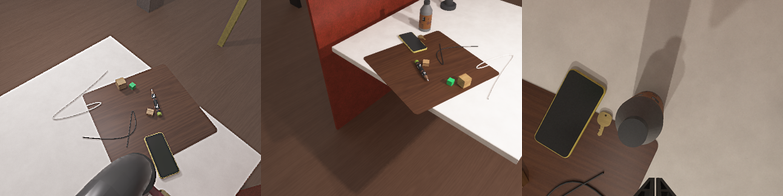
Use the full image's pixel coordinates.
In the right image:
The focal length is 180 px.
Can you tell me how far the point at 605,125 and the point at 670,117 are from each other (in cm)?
12.4

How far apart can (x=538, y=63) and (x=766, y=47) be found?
16.08 inches

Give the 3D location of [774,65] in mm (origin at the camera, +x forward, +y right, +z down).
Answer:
(300, 208, -56)

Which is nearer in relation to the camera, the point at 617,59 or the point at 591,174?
the point at 617,59

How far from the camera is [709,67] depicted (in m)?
0.31

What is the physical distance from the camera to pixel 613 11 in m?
0.31

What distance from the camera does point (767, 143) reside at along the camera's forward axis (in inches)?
12.49

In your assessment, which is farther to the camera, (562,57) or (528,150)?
(528,150)

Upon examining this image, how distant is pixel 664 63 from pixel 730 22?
0.13 m

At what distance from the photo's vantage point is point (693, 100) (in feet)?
1.04

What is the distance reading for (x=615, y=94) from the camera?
0.33 m

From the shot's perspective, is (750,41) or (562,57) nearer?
(750,41)

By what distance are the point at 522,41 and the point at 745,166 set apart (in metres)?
0.47

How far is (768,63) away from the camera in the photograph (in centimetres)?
30.1

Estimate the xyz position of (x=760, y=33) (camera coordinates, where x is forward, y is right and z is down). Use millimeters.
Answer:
(296, 182, -108)

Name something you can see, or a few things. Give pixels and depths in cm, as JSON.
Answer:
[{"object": "key", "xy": [604, 121], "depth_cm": 32.8}, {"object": "bottle", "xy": [641, 116], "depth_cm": 19.3}, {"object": "phone", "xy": [570, 113], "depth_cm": 32.6}]

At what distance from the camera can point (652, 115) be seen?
20.5 cm

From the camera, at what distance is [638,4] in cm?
30.4
